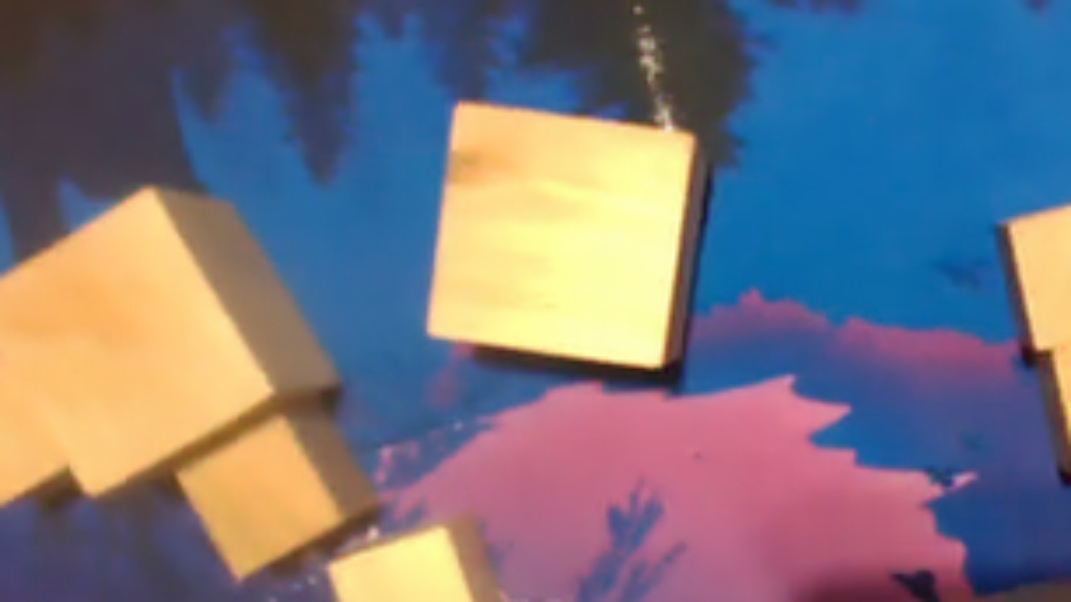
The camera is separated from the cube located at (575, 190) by 326 millimetres.
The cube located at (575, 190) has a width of 52 millimetres.
